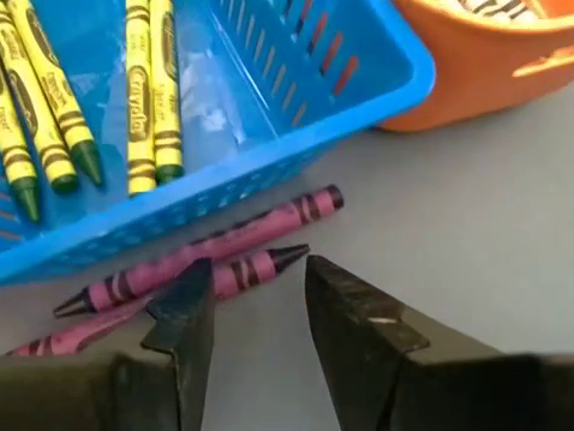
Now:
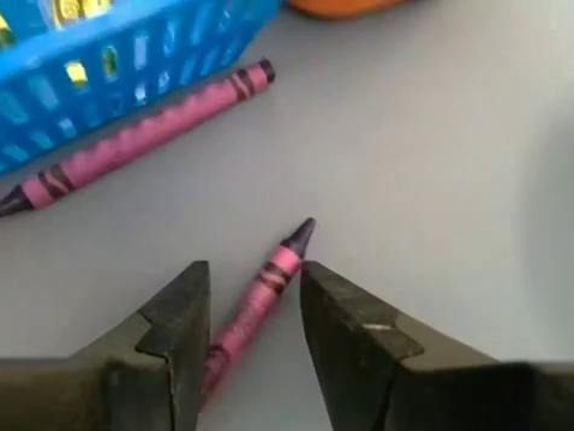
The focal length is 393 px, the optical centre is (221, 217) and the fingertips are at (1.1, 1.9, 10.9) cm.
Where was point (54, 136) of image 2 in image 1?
[120, 245]
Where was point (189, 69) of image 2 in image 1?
[249, 189]
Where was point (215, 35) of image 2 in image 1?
[275, 169]
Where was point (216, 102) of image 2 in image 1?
[279, 225]
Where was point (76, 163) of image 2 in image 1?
[139, 274]
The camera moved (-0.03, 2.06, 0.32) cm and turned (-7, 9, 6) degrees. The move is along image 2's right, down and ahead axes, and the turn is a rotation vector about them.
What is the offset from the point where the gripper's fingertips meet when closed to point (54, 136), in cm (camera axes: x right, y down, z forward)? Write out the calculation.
In image 1: (120, 245)
Lens distortion: small
Without the rotation = (120, 245) rotated by (7, -9, -6) degrees = (52, 211)
Disparity in y = 211 - 136 = 75 px
Pixels from centre = 211 - 217 = -6 px
Depth = (focal length * move down - pixels from centre * move ahead) / disparity = (393 * 2.06 - (-6) * 0.32) / 75 = (809.58 - (-1.92)) / 75 = 811.5 / 75 = 10.8 cm
Right of the camera = (x - centre x) * depth / focal length = (54 - 221) * 10.8 / 393 = -4.6 cm
Down from the camera = (y - centre y) * depth / focal length = (136 - 217) * 10.8 / 393 = -2.2 cm
Offset = (right, down, depth) - fingertips = (-4.6, -2.2, 10.8) - (1.1, 1.9, 10.9) = (-5.7, -4.1, -0.1) cm
Between the fingers? no
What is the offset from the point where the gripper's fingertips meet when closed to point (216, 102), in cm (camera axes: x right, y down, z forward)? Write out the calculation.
In image 1: (279, 225)
Lens distortion: small
Without the rotation = (279, 225) rotated by (7, -9, -6) degrees = (215, 174)
Disparity in y = 174 - 102 = 72 px
Pixels from centre = 174 - 217 = -43 px
Depth = (focal length * move down - pixels from centre * move ahead) / disparity = (393 * 2.06 - (-43) * 0.32) / 72 = (809.58 - (-13.76)) / 72 = 823.34 / 72 = 11.4 cm
Right of the camera = (x - centre x) * depth / focal length = (216 - 221) * 11.4 / 393 = -0.1 cm
Down from the camera = (y - centre y) * depth / focal length = (102 - 217) * 11.4 / 393 = -3.3 cm
Offset = (right, down, depth) - fingertips = (-0.1, -3.3, 11.4) - (1.1, 1.9, 10.9) = (-1.2, -5.2, 0.5) cm
Between the fingers? no
